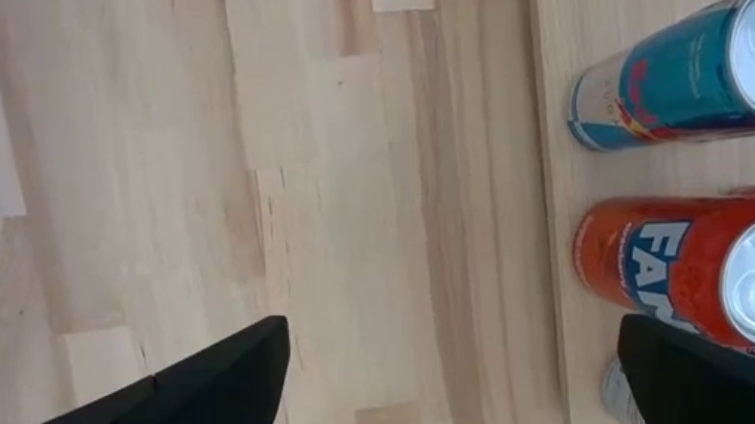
Question: Would a small rightward shift of the gripper, as seen by the wrist camera, take it away from or toward the orange can at (721,262)?
Answer: toward

Question: If the centre marker had to be moved to sit on the blue can at (748,70), should the marker go left or right?
Answer: right

